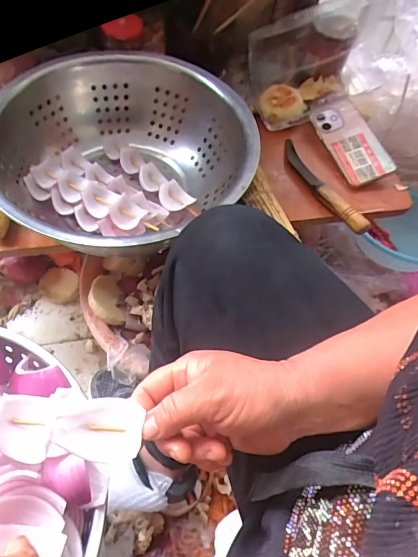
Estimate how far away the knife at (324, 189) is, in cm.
66.1
